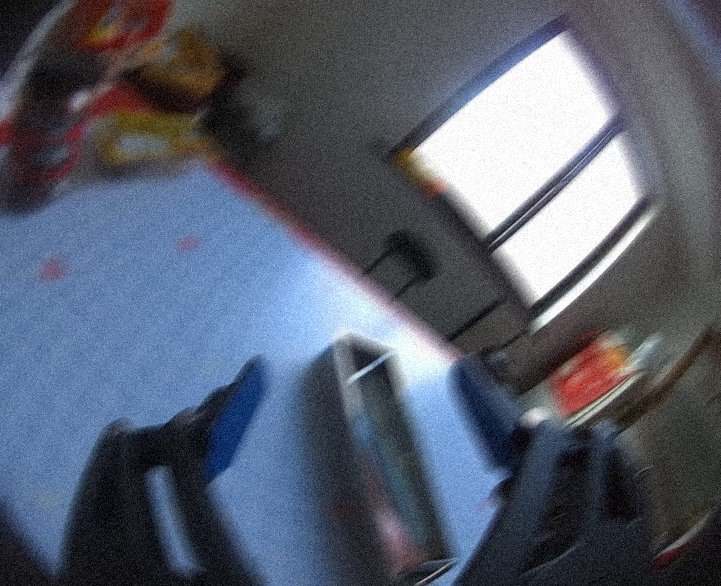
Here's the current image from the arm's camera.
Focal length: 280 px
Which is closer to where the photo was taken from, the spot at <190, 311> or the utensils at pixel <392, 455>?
spot at <190, 311>

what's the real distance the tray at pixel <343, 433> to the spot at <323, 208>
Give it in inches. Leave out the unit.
41.7

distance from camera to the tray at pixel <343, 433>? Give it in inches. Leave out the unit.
9.3

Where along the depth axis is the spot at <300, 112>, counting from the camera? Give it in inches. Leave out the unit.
37.6

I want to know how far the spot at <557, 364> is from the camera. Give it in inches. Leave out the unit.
61.5

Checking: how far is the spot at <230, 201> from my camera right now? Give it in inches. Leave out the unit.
15.0

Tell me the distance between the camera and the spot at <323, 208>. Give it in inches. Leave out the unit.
45.9

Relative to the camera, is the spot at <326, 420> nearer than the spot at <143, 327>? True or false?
false

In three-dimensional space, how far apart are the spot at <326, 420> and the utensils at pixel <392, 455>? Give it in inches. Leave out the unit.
3.2

